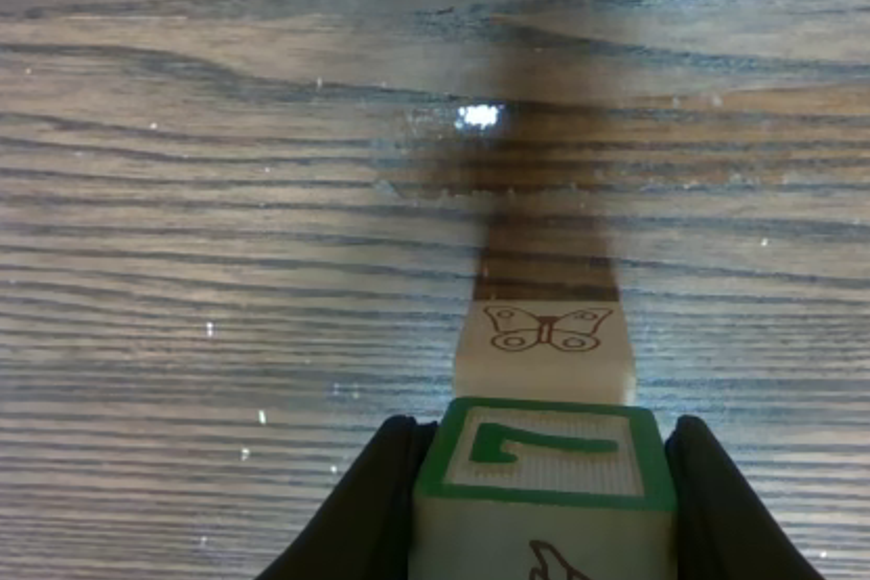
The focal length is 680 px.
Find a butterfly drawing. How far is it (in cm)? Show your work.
Location: (525, 329)
Edges: (494, 328), (597, 328)
Size in pixels = 597 - 494 = 103 px
Physical size ~ 1.8 cm
Distance = focal length * physical size / size in pixels = 680 * 1.8 / 103 = 11.9 cm
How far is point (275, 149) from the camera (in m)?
0.133
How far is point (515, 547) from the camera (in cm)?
7.5
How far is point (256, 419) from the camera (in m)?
0.150
